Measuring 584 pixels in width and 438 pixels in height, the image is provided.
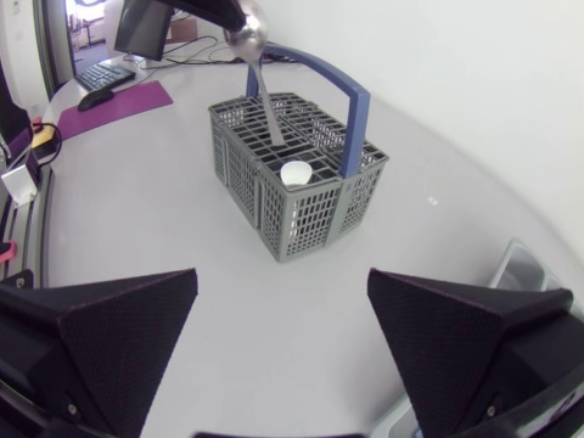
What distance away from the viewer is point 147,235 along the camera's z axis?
34.3 centimetres

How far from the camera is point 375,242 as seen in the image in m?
0.376

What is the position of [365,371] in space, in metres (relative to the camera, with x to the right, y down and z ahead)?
(0.077, 0.161, 0.251)

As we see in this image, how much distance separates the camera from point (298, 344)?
26.9 centimetres

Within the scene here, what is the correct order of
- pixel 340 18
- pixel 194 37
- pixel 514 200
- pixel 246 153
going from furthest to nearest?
1. pixel 194 37
2. pixel 340 18
3. pixel 514 200
4. pixel 246 153

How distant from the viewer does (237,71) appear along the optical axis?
854 mm

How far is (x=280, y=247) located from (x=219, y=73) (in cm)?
76.4

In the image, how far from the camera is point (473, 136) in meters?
0.572

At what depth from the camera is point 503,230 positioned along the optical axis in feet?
1.382

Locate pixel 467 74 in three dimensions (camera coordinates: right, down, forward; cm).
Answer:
(43.7, -34.7, 51.1)

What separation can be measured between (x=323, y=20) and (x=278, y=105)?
0.710m

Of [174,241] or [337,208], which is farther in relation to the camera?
[174,241]

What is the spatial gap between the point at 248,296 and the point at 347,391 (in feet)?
0.496

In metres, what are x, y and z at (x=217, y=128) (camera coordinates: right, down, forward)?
(-0.102, -0.123, 0.353)

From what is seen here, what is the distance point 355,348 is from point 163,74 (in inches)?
39.08

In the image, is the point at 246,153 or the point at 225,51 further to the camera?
the point at 225,51

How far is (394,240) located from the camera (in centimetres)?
38.3

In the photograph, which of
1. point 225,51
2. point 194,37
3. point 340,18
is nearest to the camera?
point 340,18

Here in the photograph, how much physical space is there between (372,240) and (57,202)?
531 mm

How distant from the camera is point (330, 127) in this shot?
34.8 cm

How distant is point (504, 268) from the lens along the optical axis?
11.31 inches

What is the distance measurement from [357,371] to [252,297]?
142 millimetres
